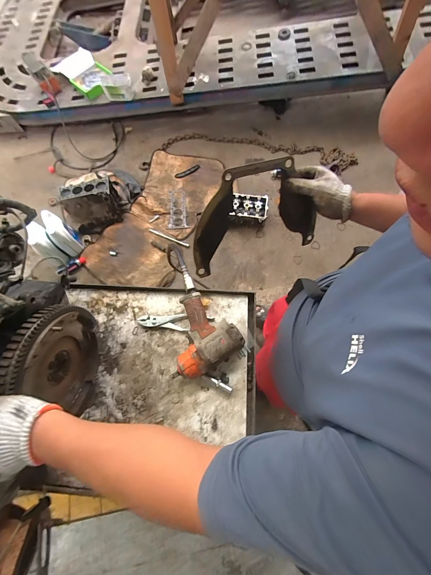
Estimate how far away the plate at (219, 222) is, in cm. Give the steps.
Opposite edges: (192, 246), (315, 207)
Actual span ≈ 26.0 cm
Apparent span = sqrt((315 - 192)^2 + (246 - 207)^2) = 129 px
Focal length ≈ 250 px
Depth = focal length * actual span / apparent span = 250 * 26.0 / 129 = 50.4 cm
